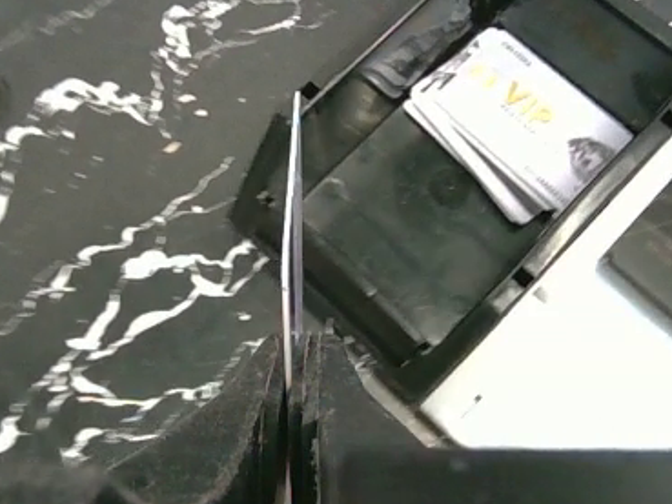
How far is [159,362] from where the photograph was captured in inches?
13.51

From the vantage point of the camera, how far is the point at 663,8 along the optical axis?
38.2 cm

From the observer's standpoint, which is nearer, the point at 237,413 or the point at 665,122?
the point at 237,413

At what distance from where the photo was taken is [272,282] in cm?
35.1

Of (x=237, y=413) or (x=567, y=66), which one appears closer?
(x=237, y=413)

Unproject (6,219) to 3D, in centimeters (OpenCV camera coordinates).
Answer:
(-16.9, -1.7, 36.7)

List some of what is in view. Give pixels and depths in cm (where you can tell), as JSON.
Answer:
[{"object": "credit card", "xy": [294, 222]}, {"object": "black tray", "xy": [397, 222], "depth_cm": 35.4}]

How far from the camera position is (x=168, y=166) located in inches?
14.57

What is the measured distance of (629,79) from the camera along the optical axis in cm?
32.6

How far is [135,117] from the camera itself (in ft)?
1.243

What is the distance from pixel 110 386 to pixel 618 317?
9.53 inches

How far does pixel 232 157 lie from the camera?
370mm

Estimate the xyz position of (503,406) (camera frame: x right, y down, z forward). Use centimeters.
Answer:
(7.5, 7.0, 32.1)

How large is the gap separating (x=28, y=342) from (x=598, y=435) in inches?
10.73

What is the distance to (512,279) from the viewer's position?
267mm

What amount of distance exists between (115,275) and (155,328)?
35mm

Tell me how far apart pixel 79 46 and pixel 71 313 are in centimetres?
14.9

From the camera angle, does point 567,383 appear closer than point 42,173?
Yes
